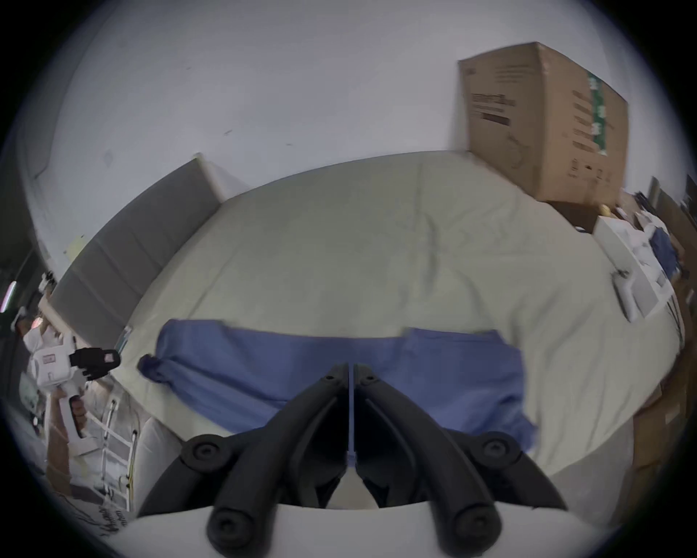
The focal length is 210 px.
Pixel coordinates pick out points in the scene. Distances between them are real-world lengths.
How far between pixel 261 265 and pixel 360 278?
25.6 cm

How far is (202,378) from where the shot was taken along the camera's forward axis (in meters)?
0.269

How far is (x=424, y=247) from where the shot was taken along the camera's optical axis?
38.0 centimetres

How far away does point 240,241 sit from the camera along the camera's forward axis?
604 millimetres

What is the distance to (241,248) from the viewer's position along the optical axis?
0.567 meters

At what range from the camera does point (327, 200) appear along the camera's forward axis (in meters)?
0.645

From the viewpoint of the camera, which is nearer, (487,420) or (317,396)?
(317,396)

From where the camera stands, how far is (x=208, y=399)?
0.242 meters

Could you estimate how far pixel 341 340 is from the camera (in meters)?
0.284

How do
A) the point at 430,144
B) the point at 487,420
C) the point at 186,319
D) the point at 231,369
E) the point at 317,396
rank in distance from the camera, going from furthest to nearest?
1. the point at 430,144
2. the point at 186,319
3. the point at 231,369
4. the point at 487,420
5. the point at 317,396

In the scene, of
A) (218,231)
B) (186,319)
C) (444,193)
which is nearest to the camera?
(186,319)

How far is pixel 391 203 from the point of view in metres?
0.530

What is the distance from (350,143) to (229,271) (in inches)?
32.94

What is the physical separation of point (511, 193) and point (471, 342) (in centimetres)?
54.0

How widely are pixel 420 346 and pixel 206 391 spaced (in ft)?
1.108

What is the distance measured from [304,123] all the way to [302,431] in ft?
3.754

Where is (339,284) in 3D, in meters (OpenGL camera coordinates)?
(-0.016, -0.008, -0.365)

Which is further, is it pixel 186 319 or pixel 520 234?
pixel 186 319

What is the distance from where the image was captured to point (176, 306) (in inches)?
18.21

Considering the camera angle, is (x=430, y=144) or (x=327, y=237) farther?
(x=430, y=144)

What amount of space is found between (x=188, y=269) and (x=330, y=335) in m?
0.630

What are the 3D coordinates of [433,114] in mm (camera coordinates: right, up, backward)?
(410, 788, -727)

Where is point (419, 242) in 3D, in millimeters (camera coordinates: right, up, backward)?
(142, 74, -394)
